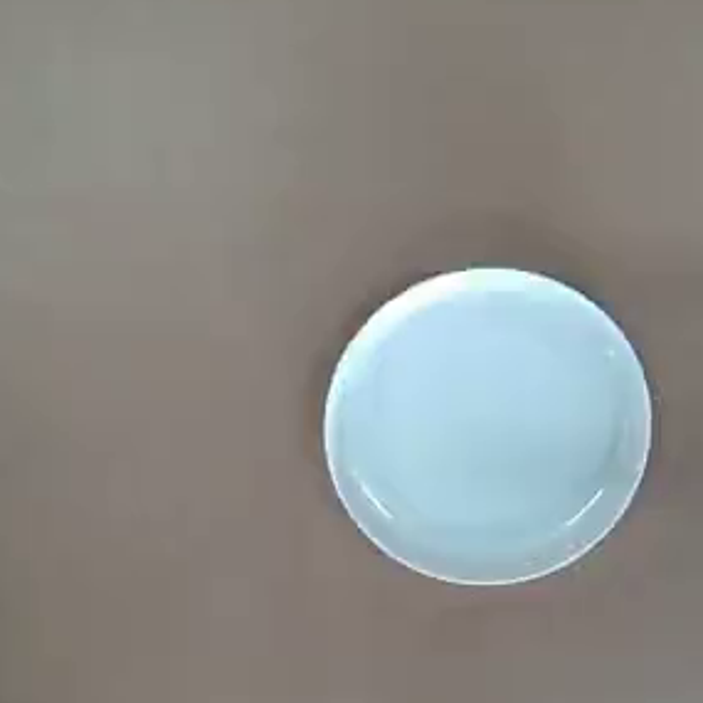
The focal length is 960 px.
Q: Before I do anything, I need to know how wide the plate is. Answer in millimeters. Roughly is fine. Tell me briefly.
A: I'd say 187 mm.
